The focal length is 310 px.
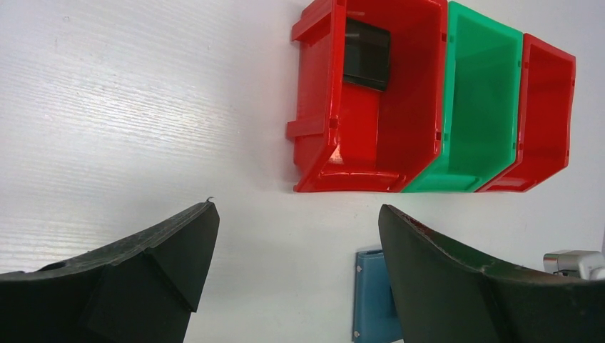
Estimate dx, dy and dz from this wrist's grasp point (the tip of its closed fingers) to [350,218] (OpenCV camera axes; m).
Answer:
(0.052, 0.029, 0.181)

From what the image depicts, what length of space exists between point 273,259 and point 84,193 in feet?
0.529

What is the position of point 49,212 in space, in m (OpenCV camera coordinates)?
(-0.177, 0.026, 0.211)

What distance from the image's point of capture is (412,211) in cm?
37.4

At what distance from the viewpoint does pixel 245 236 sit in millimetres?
277

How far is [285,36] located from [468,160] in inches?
10.18

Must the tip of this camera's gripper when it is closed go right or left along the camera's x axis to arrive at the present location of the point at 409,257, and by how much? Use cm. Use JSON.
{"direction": "right", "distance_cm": 3.9}

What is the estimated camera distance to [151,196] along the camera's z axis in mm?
240

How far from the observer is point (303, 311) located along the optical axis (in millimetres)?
310

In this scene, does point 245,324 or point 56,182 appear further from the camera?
point 245,324

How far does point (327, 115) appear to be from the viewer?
225mm

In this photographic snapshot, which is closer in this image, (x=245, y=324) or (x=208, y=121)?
(x=208, y=121)

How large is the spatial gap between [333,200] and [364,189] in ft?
0.124

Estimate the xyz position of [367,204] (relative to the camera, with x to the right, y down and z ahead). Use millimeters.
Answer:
(67, 32, 342)

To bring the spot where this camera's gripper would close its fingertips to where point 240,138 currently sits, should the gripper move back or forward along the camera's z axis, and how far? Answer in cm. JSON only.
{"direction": "forward", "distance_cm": 12.1}

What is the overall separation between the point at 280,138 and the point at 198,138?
7.3cm

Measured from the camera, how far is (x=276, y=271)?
0.293m

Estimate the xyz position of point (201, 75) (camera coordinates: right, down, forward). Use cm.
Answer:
(-8.6, -8.2, 25.3)

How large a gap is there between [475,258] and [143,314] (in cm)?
9.1

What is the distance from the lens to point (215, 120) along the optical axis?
26.0cm

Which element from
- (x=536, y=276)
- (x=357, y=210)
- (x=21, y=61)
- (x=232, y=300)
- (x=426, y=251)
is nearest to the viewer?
(x=536, y=276)

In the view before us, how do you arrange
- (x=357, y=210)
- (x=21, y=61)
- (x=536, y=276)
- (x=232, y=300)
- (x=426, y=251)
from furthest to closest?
1. (x=357, y=210)
2. (x=232, y=300)
3. (x=21, y=61)
4. (x=426, y=251)
5. (x=536, y=276)

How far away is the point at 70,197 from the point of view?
0.216 meters

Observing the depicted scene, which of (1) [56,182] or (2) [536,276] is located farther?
(1) [56,182]

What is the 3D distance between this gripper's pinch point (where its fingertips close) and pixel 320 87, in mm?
128

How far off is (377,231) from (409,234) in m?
0.256

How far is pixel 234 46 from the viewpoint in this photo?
0.865 ft
